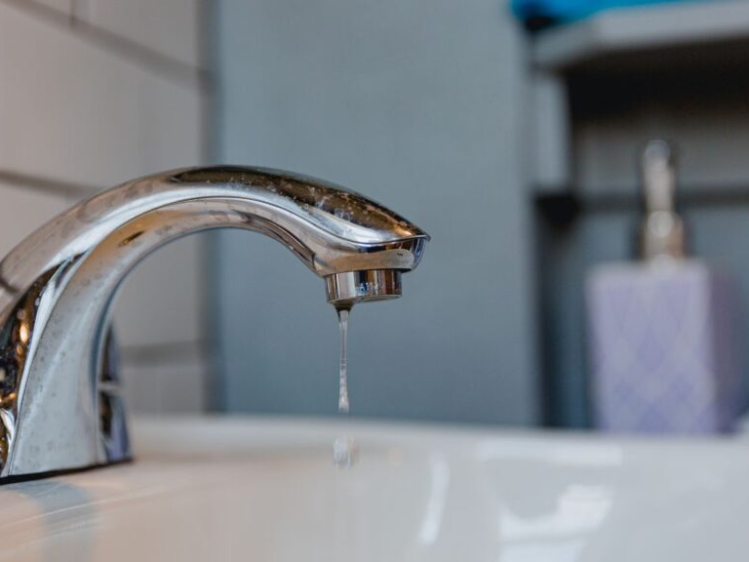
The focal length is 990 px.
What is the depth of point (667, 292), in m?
0.64
